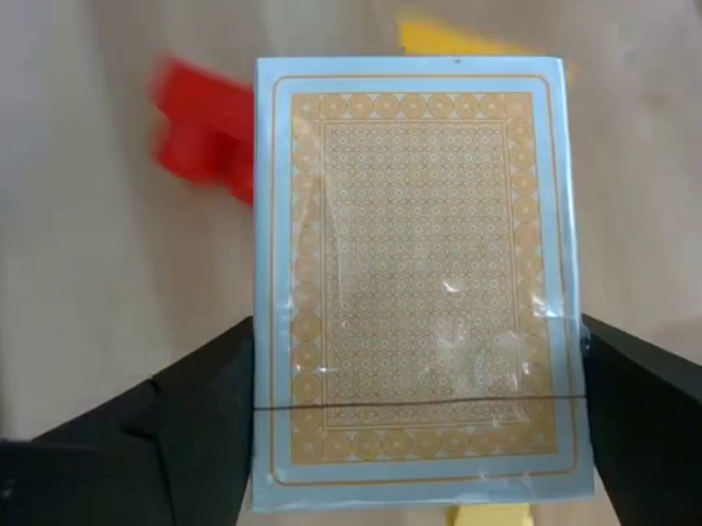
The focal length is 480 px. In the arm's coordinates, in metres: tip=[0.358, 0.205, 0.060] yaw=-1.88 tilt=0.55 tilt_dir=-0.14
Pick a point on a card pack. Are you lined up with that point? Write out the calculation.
Card pack: pixel (411, 263)
Going straight down, the gripper lands at: (425, 341)
Gap right in the image ~ -0.002 m
Gap up in the image ~ 0.014 m
Image right, in the arm's axes = (cos(yaw), sin(yaw)) = (cos(-1.88), sin(-1.88)) = (-0.304, -0.953)
Image up, in the arm's axes = (-sin(yaw), cos(yaw)) = (0.953, -0.304)
Move = gap right * image right + gap up * image up = -0.002 * (-0.304, -0.953) + 0.014 * (0.953, -0.304) = (0.014, -0.002) m
Goal = tip + move = (0.358, 0.205) + (0.014, -0.002) = (0.372, 0.203) m
Length of the move = sqrt(0.014**2 + (-0.002)**2) = 0.014 m
Lined up (within 0.02 m)? 0.014 < 0.02, so yes
